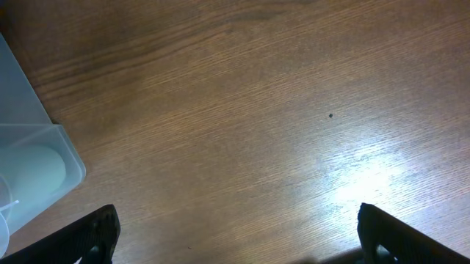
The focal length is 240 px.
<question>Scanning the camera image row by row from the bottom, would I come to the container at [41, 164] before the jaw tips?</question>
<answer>no</answer>
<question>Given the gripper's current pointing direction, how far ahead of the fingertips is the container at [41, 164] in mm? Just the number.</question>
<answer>157</answer>
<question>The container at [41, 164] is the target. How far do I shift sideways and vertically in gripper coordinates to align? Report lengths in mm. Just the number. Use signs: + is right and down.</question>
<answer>-221, 76</answer>
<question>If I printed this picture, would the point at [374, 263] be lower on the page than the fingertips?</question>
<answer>yes</answer>
